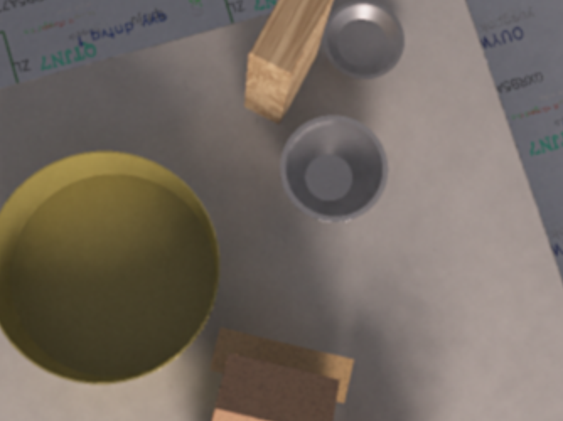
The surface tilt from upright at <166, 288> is 90°.
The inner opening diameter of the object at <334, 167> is 3 in.
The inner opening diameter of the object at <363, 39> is 3 in.
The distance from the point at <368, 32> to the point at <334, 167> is 5 in.
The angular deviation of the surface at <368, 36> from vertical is 90°.
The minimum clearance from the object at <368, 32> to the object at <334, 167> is 2 in.
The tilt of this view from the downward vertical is 9°.
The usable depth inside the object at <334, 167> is 2 in.
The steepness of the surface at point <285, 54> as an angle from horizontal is 0°.
